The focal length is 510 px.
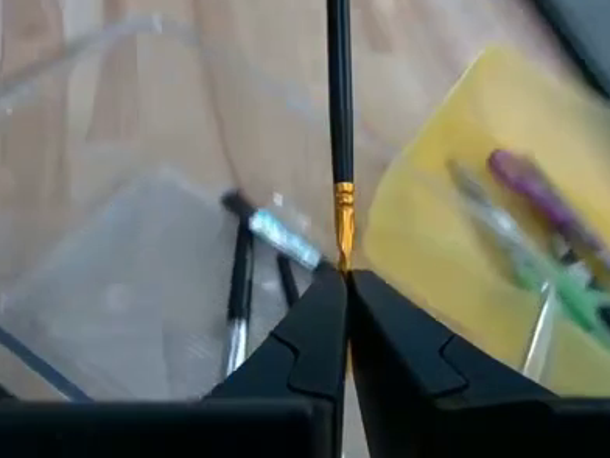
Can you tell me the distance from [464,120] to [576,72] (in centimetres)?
16.9

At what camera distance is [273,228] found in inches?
12.49

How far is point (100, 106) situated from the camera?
1.110 ft

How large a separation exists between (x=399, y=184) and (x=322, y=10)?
243 mm

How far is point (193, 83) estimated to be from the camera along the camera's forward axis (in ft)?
1.203

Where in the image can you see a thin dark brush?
(336,91)

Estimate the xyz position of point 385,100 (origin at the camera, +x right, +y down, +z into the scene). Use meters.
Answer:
(0.064, -0.103, 0.404)

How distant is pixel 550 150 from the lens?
41.1 centimetres

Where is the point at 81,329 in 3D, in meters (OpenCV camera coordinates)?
(-0.115, 0.052, 0.264)

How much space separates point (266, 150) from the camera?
35.1cm

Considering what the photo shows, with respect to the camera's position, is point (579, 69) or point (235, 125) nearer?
point (235, 125)

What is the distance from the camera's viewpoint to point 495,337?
29.9 cm

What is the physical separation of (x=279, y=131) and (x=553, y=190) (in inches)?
8.35

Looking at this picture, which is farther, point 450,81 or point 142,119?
point 450,81

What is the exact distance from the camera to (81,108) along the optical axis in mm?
334

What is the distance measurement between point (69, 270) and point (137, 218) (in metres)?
0.048

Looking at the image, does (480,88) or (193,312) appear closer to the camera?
(193,312)

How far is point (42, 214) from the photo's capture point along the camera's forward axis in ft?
0.954
